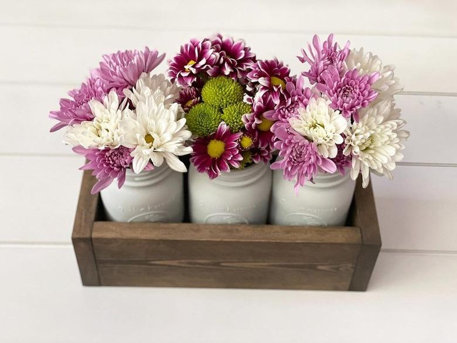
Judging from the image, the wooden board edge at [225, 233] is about 27.4 cm long.
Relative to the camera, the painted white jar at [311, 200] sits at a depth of 101.9 cm.
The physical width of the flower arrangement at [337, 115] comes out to 14.9 cm.
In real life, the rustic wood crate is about 31.9 cm long.
